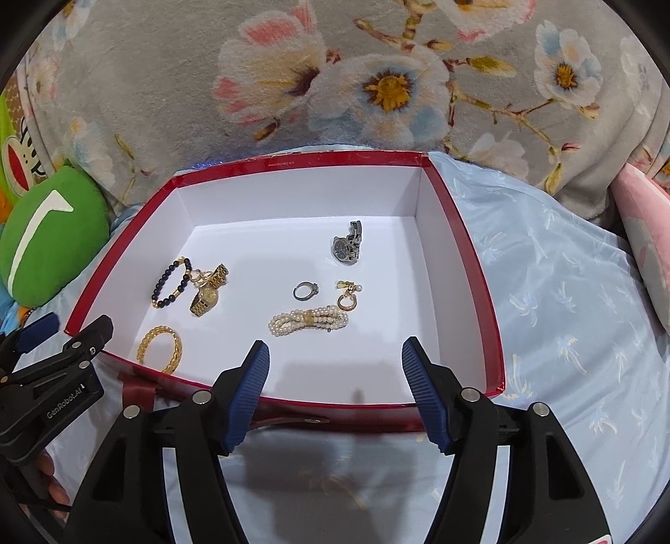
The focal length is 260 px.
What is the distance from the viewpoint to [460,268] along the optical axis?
0.542 feet

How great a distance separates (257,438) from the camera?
0.532 ft

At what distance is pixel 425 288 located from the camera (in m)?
0.242

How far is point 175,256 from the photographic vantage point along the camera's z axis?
0.302m

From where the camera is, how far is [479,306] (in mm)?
135

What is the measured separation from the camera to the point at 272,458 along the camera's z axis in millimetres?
151

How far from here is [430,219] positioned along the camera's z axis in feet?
0.792

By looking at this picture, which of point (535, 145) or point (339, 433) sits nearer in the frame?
point (339, 433)

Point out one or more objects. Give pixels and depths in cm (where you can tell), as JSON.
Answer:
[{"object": "black bead bracelet", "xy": [170, 283]}, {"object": "grey steel watch", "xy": [347, 247], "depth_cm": 27.5}, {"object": "silver ring", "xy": [305, 290]}]

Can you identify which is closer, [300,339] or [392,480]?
[392,480]

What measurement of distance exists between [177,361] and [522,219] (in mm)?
445

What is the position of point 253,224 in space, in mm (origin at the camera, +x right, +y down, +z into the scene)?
(-109, -74, 326)

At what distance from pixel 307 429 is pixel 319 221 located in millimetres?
233

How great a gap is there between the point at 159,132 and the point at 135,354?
36.5 cm

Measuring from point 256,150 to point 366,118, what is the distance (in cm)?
18.6

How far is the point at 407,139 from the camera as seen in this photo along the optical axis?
0.356 m

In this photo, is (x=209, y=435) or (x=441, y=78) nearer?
(x=209, y=435)

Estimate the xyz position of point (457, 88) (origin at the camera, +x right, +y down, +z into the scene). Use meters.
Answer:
(0.175, -0.279, 0.269)
